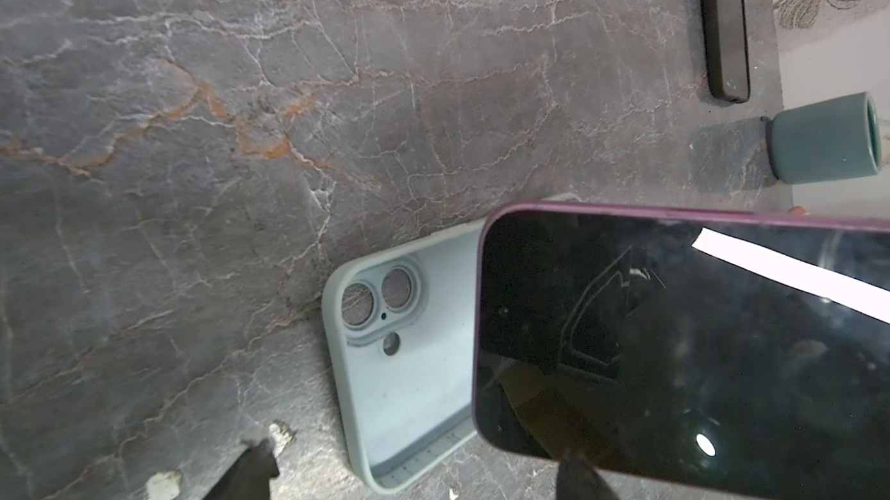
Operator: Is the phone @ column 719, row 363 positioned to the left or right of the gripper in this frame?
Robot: right
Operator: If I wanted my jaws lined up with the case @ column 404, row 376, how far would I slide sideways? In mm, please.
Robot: left 2
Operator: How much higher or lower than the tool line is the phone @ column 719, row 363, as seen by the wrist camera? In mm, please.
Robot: up 13
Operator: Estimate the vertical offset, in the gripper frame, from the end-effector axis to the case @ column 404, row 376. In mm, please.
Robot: down 31
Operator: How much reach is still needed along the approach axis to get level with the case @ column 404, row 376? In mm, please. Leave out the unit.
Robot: 56
